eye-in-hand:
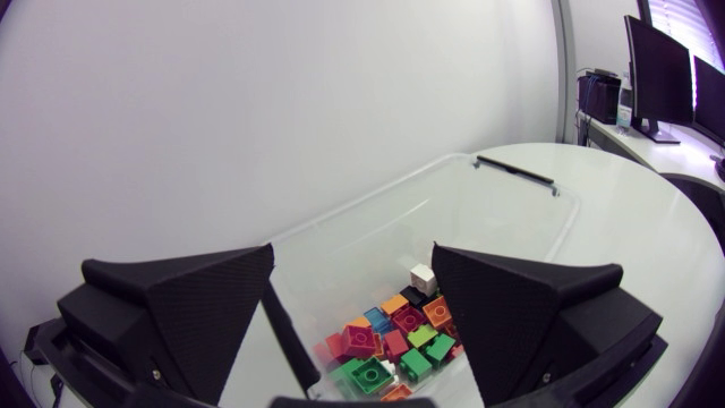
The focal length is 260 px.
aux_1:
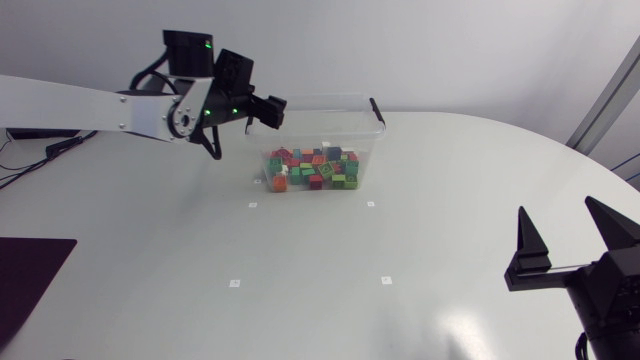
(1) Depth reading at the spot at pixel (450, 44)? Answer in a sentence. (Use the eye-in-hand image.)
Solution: The camera sees the spot at pixel (450, 44) at a depth of 0.587 m.
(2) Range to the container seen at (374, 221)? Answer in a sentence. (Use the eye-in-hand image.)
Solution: The container seen at (374, 221) has a depth from the camera of 0.261 m.
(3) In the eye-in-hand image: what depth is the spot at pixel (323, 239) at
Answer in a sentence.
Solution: Seen from the camera, the spot at pixel (323, 239) lies at a depth of 0.242 m.
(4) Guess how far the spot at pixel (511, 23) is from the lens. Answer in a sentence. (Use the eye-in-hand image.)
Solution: The spot at pixel (511, 23) lies at roughly 0.684 m from the camera.
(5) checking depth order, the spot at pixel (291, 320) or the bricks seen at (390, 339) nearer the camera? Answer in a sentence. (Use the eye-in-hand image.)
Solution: Depth-wise, of the spot at pixel (291, 320) and the bricks seen at (390, 339), the nearer is the spot at pixel (291, 320).
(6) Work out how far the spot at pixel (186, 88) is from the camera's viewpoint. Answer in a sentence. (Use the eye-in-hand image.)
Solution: The depth at the spot at pixel (186, 88) is 0.356 m.
